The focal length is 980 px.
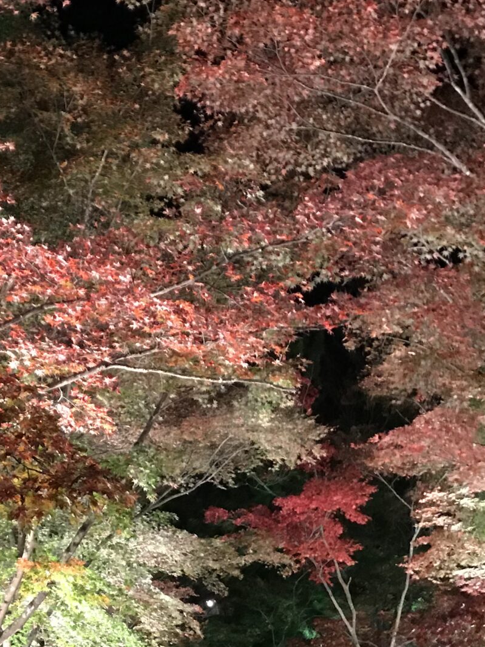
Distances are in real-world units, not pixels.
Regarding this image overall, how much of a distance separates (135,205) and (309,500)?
10343mm

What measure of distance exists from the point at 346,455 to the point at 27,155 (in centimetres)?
1494

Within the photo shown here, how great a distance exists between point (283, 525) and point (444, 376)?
34.8 feet

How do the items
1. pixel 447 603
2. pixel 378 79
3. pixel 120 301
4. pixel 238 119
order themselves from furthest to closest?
pixel 447 603
pixel 238 119
pixel 378 79
pixel 120 301

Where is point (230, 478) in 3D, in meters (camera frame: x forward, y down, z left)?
(20.93, 3.33, 0.26)

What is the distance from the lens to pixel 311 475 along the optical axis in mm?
28034

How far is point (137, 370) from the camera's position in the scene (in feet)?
33.2

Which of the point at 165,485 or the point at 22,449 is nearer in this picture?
the point at 22,449

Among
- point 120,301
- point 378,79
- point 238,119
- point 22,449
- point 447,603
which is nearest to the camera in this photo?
point 22,449

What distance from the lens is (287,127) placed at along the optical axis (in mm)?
12662

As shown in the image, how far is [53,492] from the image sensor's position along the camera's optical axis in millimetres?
6800

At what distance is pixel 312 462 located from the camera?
2263cm

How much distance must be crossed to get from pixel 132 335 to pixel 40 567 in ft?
11.1

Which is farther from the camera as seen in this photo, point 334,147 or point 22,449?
point 334,147

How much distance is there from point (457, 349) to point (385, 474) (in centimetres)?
1699

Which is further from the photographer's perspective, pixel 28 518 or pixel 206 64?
pixel 206 64

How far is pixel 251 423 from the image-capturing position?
62.9ft

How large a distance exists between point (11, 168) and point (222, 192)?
3.80 m

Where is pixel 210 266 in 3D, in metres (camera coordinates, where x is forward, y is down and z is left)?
(15.15, -0.87, 0.51)

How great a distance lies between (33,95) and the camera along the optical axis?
1746cm

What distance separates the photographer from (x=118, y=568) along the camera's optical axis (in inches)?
658

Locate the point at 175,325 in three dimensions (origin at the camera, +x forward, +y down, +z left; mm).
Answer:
(10178, 24, 710)

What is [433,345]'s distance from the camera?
14251mm
